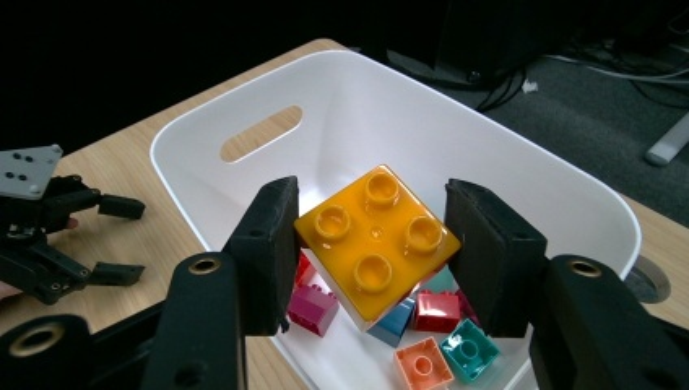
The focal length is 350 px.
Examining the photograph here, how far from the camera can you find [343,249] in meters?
0.09

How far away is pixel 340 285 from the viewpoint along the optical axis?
0.293 feet

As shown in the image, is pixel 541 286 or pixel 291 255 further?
pixel 291 255

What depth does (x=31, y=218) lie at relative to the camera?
0.941ft

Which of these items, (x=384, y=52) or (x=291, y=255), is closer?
(x=291, y=255)

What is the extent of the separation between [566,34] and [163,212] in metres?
1.94

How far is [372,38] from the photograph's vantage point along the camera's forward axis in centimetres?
128.4

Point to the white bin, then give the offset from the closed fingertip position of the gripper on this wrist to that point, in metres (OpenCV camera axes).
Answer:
[519, 153], offset (0.101, -0.032, 0.108)

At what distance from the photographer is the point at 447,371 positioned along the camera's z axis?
246mm

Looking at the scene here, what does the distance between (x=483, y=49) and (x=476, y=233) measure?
1556 mm

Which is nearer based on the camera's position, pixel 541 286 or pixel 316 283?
pixel 541 286

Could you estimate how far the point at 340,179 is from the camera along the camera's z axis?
38.6cm

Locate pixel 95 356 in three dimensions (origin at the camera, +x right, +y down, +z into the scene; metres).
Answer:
(-0.043, 0.028, 0.060)

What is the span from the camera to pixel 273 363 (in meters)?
0.28

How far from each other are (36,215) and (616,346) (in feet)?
1.26

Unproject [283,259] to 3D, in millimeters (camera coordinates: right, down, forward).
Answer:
(-14, 15, 83)

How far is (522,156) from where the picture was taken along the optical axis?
0.721ft

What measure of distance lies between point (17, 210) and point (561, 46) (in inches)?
81.08
